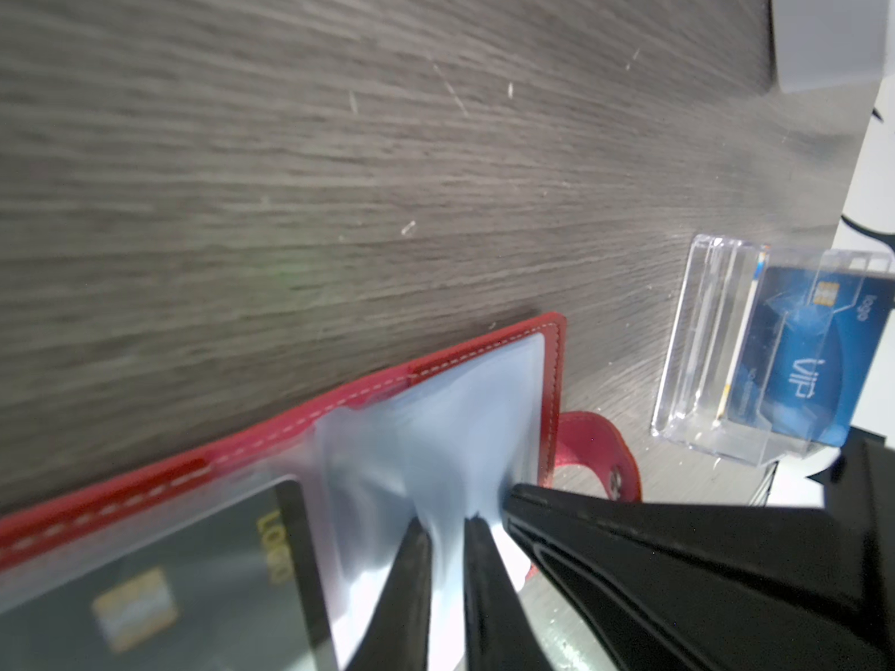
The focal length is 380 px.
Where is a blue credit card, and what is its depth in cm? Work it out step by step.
Location: (817, 319)
Edges: (786, 434), (832, 272)
Apparent span = sqrt((832 - 786)^2 + (434 - 272)^2) = 168 px
Real span: about 8.1 cm
Depth = focal length * real span / apparent span = 380 * 8.1 / 168 = 18.3 cm
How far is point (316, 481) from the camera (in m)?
0.076
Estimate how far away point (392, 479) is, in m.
0.085
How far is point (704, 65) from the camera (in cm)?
15.0
